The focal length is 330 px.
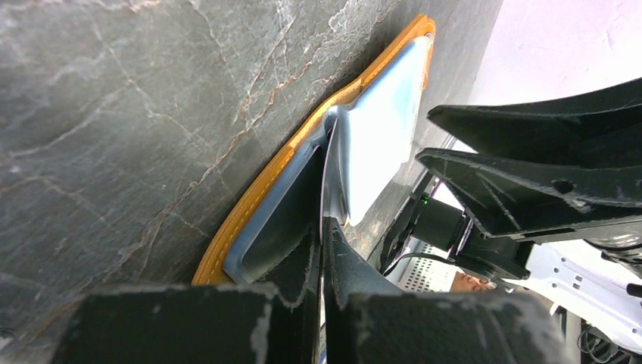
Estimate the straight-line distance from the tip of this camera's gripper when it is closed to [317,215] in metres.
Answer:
0.009

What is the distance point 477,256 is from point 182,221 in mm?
385

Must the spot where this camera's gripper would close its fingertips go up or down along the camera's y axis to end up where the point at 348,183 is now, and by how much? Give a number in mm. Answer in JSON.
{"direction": "up", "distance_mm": 19}

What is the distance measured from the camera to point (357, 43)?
13.6cm

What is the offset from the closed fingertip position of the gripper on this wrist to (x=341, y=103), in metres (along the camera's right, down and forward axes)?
(0.008, -0.051, -0.017)

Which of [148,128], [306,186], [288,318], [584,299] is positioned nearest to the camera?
[288,318]

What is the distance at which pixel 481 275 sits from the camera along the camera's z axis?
405 millimetres

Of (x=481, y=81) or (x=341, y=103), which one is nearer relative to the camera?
(x=341, y=103)

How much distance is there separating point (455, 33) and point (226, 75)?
10.72 inches

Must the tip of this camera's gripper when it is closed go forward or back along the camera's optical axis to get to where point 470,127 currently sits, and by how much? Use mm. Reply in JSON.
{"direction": "forward", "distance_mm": 72}

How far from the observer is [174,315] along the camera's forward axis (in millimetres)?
32

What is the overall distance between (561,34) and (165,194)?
641mm

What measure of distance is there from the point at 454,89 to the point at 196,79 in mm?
393

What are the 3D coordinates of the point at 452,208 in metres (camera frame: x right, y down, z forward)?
(0.170, 0.035, 0.440)

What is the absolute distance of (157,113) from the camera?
0.228 ft

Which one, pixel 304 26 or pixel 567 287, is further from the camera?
pixel 567 287

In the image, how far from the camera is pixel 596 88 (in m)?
0.524

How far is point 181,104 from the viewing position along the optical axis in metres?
0.073

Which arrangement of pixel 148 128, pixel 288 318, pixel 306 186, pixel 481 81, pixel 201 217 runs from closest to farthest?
pixel 288 318
pixel 148 128
pixel 201 217
pixel 306 186
pixel 481 81

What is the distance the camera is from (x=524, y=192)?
0.642ft

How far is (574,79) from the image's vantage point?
53.3 cm

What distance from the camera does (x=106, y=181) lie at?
0.215 feet

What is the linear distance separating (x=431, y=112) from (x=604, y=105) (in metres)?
0.095

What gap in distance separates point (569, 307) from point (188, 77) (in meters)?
0.502

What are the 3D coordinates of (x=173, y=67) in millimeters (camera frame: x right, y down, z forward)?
(-32, -24, 68)

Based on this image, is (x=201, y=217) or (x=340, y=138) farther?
(x=340, y=138)

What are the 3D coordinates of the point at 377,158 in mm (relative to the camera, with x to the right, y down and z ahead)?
(27, -13, 172)
